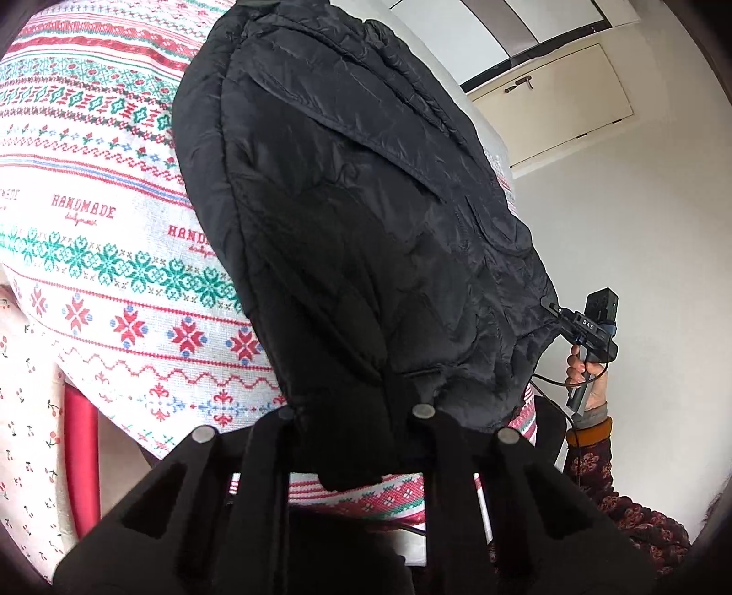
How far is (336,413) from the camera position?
0.086m

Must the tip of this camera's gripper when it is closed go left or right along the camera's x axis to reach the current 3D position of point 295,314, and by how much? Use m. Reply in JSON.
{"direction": "left", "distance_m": 0.027}

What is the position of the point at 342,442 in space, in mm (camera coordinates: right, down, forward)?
(-5, 46, 79)

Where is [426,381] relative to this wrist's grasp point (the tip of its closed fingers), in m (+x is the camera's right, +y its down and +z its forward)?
(0.043, 0.020, 0.038)

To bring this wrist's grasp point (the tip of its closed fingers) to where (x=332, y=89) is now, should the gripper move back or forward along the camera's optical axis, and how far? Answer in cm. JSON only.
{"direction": "forward", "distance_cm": 6.0}

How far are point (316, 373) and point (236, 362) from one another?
0.048 meters

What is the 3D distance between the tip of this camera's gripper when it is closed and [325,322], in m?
0.029

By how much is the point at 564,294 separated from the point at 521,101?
5.464 ft

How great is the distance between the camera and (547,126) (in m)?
1.732

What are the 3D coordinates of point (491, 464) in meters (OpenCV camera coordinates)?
(0.040, 0.051, 0.066)

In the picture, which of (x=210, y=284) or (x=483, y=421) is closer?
(x=210, y=284)

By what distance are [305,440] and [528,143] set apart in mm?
2821

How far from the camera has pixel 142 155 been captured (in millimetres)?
107

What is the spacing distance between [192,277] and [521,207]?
259.6 cm

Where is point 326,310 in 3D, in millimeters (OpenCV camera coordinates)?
(-14, 7, 122)

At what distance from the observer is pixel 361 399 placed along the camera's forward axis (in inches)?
3.58

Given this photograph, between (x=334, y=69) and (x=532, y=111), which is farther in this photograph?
(x=532, y=111)

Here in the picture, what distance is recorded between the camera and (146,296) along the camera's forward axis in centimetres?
10.5

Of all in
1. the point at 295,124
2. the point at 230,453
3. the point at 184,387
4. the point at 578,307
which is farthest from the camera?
the point at 578,307

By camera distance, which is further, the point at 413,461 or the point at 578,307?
the point at 578,307

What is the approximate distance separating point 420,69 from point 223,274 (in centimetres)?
39.7

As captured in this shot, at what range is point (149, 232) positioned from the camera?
0.356 ft

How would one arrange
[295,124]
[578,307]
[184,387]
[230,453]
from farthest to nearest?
1. [578,307]
2. [295,124]
3. [184,387]
4. [230,453]

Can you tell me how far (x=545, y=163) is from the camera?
1946 millimetres

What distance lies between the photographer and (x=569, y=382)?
380mm

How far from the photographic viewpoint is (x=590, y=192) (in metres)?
1.556

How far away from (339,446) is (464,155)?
0.445m
